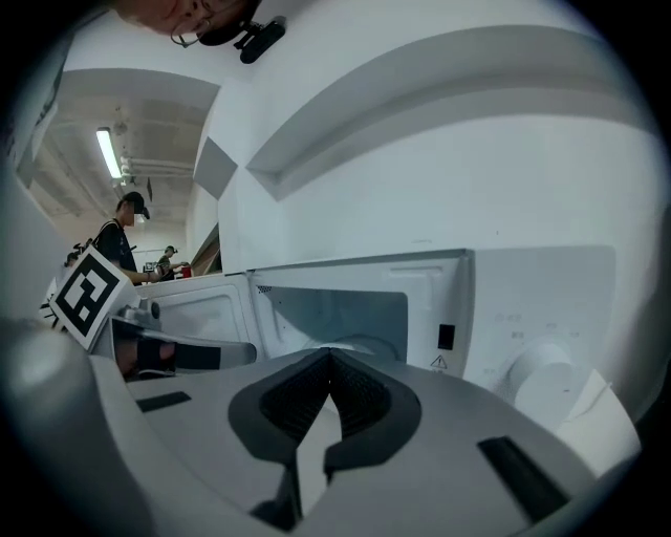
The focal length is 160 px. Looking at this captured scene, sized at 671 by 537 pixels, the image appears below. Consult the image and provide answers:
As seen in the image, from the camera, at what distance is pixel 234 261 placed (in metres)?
0.645

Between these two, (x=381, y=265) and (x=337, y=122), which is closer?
(x=381, y=265)

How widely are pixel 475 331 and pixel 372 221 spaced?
1.260 feet

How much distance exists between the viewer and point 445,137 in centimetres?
26.9

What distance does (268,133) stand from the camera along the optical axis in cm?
43.9

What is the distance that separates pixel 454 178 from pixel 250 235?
700 millimetres

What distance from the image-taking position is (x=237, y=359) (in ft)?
0.439

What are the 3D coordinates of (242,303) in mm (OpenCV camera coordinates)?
(-177, 72, 279)

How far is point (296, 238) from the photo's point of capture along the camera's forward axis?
2.089ft

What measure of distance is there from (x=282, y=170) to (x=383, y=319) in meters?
0.740

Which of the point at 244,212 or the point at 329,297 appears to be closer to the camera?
the point at 329,297

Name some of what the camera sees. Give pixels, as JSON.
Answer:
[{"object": "cap", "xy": [134, 199]}, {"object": "dial", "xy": [536, 377]}]

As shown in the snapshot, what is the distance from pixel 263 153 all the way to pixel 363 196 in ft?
1.461

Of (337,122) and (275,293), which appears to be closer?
(275,293)

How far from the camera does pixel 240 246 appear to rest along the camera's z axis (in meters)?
0.576

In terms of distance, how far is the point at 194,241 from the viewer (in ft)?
7.063

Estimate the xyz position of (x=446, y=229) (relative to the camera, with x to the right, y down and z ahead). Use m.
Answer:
(0.252, -0.085, 0.309)

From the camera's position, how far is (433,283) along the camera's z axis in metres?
0.108
